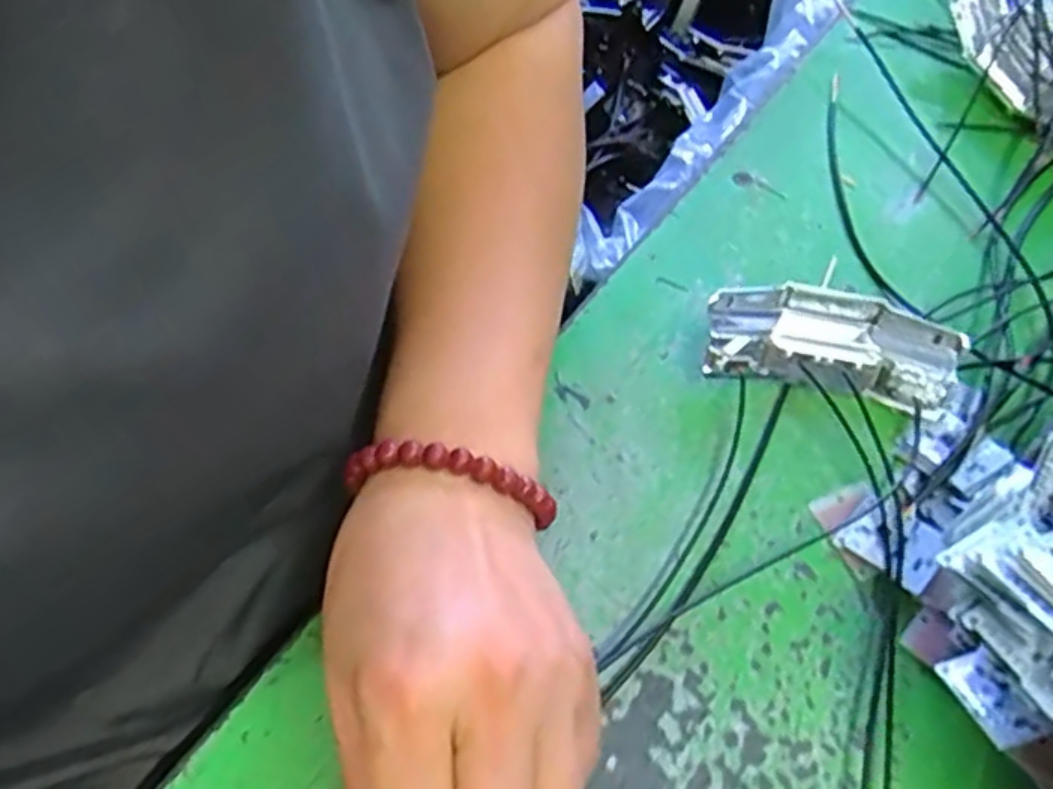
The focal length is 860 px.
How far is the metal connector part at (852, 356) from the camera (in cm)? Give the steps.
Opposite edges: (708, 322), (958, 366)
Physical size ≈ 9.9 cm
Size in the image = sqrt((958 - 708)^2 + (366 - 322)^2) = 254 px
Depth = focal length * physical size / size in the image = 860 * 9.9 / 254 = 33.5 cm
